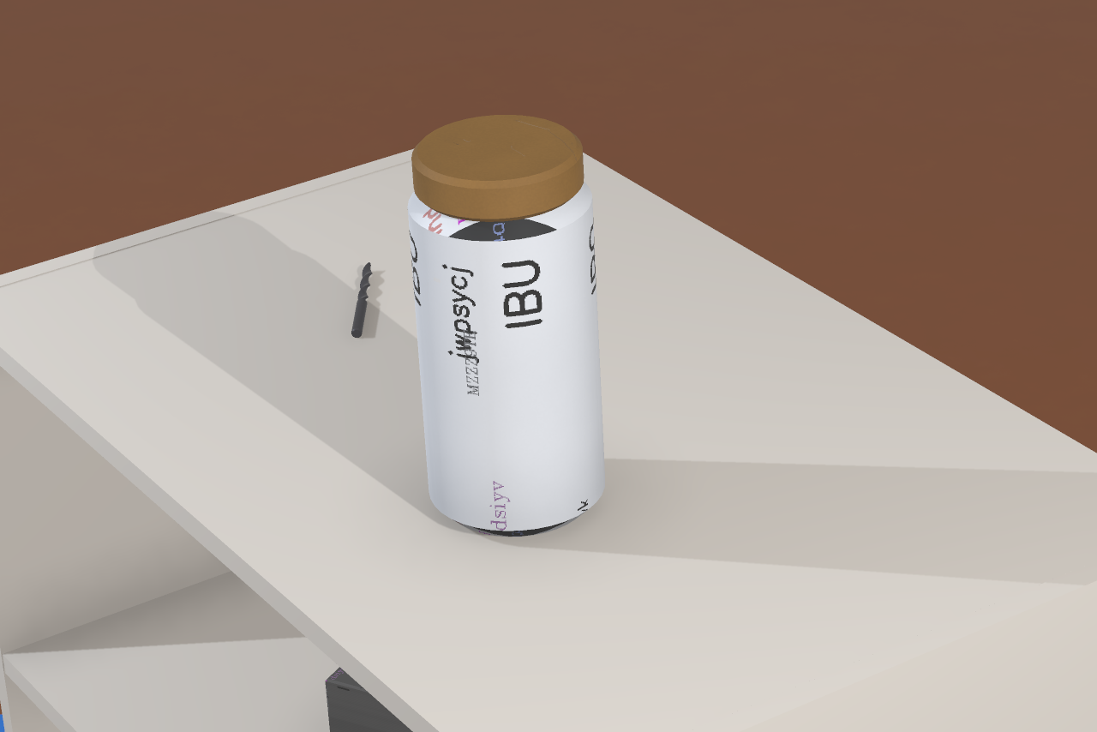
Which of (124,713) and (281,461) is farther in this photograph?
(124,713)

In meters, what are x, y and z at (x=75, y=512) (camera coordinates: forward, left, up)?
(1.412, 0.202, -0.062)

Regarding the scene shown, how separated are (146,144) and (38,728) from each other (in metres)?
2.801

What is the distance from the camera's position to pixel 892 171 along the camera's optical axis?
4016 millimetres

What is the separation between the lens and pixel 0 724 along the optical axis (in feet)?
5.549

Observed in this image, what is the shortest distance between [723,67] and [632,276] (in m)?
3.023

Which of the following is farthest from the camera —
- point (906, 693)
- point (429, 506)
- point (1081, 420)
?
point (1081, 420)

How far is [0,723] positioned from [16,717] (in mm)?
264

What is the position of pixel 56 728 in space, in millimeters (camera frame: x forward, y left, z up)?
(1449, 216, -159)

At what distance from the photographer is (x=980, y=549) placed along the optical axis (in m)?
1.133

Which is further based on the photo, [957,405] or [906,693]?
[957,405]

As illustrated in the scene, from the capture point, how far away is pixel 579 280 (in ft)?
3.665

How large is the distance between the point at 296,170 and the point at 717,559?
3008 millimetres

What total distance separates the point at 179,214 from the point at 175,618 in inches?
102.39

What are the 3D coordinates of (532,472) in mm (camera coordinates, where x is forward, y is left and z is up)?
(1137, 5, -37)

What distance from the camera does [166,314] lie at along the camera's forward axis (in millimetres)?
1321

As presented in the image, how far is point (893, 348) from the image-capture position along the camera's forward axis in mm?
1266

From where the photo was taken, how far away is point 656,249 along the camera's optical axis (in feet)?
4.434

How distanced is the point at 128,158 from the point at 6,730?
108.83 inches

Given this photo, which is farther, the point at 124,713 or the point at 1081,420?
the point at 1081,420

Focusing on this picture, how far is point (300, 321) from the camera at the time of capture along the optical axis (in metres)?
1.309

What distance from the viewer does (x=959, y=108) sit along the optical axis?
417.4 cm

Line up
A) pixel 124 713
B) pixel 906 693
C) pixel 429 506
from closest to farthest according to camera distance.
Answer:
pixel 906 693 → pixel 429 506 → pixel 124 713
